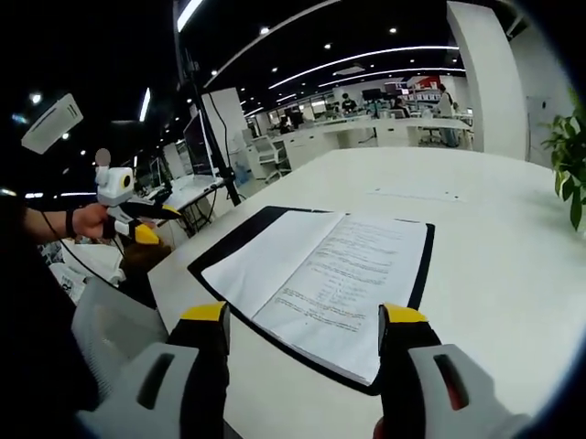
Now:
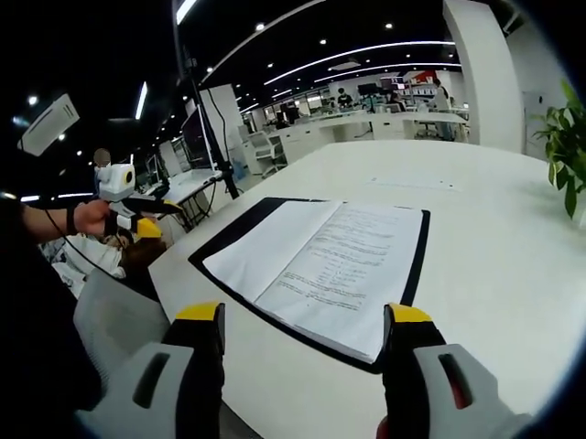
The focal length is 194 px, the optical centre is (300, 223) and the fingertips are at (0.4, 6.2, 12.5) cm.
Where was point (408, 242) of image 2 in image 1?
[412, 259]
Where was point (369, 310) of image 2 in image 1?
[368, 331]
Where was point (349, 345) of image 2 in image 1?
[347, 368]
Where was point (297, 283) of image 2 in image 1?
[295, 301]
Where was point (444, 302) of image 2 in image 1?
[449, 317]
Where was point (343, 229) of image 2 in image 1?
[345, 243]
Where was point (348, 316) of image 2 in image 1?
[347, 337]
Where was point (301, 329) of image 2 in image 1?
[299, 349]
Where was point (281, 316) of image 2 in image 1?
[279, 335]
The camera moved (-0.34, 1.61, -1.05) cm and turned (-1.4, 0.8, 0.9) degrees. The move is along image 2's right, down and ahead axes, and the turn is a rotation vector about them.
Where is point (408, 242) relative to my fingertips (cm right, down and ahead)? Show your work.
Same point in image 1: (412, 259)
Lens distortion: too large to triangulate
Depth by eye: about 27.7 cm
Right of the camera: about 17.5 cm
Down from the camera: about 3.1 cm
Offset = (right, down, depth) - fingertips = (17.5, 3.1, 27.7) - (0.4, 6.2, 12.5) = (17.1, -3.1, 15.2) cm
Is that point where the fingertips would close? no
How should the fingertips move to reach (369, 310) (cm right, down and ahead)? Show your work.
Same point in image 1: (368, 331)
Lens distortion: too large to triangulate
Depth by eye: about 20.2 cm
Right of the camera: about 8.1 cm
Down from the camera: about 10.2 cm
Offset = (right, down, depth) - fingertips = (8.1, 10.2, 20.2) - (0.4, 6.2, 12.5) = (7.7, 4.0, 7.7) cm
Is that point where the fingertips would close? no
